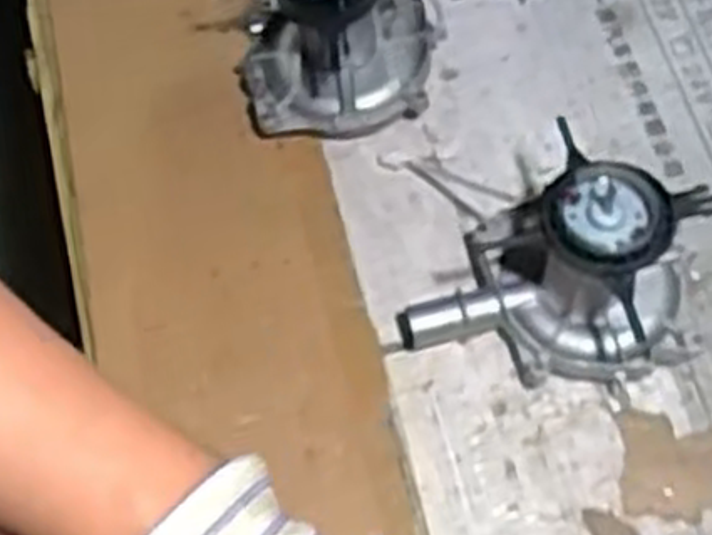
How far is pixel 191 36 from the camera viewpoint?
31.11 inches

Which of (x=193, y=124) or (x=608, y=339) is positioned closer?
(x=608, y=339)

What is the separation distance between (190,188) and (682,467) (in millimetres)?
328

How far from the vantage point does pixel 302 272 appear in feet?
2.321

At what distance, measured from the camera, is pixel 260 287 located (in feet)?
2.303

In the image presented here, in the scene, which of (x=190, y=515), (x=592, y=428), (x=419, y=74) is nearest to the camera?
(x=190, y=515)

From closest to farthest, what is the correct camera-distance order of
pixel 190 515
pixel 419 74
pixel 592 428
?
pixel 190 515 < pixel 592 428 < pixel 419 74

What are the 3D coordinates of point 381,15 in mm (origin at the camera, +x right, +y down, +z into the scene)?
(16, -157, 749)

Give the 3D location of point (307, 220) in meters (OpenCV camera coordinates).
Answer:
(-0.029, -0.028, 0.723)

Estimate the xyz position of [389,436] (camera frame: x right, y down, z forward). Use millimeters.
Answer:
(18, 91, 658)

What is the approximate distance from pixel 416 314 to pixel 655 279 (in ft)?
0.441

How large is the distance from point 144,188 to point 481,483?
0.889 ft

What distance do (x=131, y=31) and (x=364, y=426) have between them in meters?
0.313

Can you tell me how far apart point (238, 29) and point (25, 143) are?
76.8 cm

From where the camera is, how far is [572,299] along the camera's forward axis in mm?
654

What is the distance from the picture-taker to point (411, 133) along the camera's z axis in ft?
2.438

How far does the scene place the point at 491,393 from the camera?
66.4 centimetres

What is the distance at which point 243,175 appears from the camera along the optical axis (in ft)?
2.419

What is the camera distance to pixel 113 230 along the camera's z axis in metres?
0.727

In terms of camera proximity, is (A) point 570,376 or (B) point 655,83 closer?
(A) point 570,376

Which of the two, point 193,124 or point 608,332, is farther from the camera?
point 193,124

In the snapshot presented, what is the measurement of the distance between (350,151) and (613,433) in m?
0.233

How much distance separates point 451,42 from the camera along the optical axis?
2.518 feet
